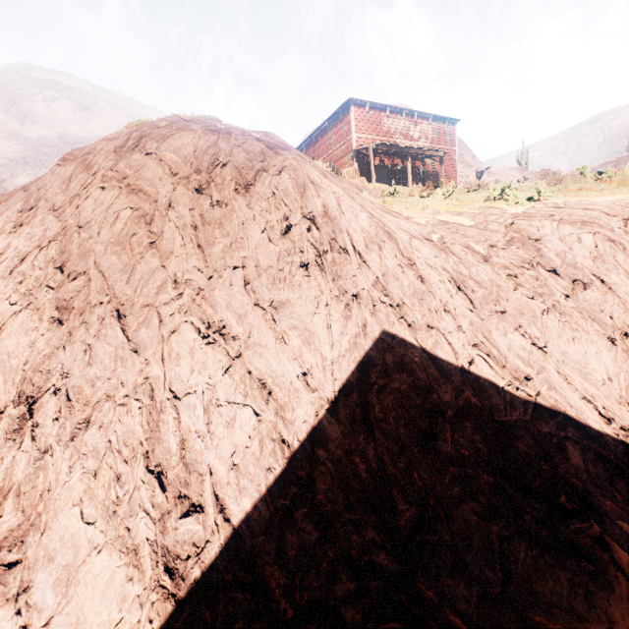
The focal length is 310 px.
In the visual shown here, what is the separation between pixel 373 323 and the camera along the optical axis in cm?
475

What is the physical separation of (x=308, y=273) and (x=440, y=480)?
10.8ft

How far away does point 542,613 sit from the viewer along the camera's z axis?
2.93 meters

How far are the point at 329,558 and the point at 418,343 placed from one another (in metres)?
2.91

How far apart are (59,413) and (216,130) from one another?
583 cm

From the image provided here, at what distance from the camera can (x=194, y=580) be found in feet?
10.1

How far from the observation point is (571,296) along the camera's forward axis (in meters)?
5.42

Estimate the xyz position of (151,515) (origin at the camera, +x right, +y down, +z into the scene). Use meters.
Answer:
(-1.73, 2.14, 3.35)

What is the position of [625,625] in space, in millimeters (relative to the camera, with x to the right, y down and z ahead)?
(2826, 2826, 2857)

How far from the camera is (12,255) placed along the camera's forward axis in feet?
19.3

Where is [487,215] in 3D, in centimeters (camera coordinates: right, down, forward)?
(389, -222, 705)

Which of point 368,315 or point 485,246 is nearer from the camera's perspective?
point 368,315

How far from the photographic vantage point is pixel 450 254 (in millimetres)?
5949

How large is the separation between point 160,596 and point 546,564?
153 inches

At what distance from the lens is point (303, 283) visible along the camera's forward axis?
4.89 meters

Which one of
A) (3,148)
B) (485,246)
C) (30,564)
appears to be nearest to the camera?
(30,564)

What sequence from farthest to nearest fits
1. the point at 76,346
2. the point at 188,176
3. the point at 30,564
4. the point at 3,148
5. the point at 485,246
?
the point at 3,148 > the point at 485,246 > the point at 188,176 > the point at 76,346 > the point at 30,564

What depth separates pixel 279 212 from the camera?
533 cm

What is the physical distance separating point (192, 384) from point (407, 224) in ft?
17.3

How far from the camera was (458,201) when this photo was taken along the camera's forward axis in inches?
335

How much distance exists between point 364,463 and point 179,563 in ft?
7.12

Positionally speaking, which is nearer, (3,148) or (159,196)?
(159,196)

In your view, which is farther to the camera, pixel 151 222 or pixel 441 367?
pixel 151 222
